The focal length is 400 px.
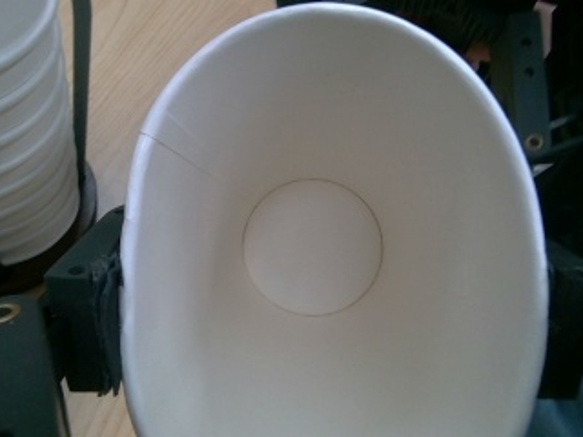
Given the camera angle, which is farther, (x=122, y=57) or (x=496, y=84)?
(x=122, y=57)

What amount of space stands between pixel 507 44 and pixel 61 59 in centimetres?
15.6

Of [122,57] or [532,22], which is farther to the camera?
[122,57]

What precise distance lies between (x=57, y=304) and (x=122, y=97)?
239 millimetres

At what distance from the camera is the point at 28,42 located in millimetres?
109

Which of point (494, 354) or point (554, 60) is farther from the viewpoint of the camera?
point (554, 60)

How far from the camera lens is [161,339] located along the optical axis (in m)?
0.077

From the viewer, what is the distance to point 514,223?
0.238 ft

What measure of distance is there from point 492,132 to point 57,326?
3.22 inches

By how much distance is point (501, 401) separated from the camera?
0.069 metres

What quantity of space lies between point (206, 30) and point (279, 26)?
0.298 m

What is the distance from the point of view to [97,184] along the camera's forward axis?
0.227 metres

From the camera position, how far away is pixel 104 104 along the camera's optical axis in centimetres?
25.7

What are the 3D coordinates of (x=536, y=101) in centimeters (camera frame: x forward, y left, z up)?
(13.7, -8.1, 3.9)

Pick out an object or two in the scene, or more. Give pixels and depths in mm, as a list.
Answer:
- cup [314, 237]: 131 mm

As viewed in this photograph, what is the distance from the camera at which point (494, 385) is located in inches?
2.81

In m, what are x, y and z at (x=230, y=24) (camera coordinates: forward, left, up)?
(0.352, 0.055, 0.175)

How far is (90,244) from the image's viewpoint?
7.2cm
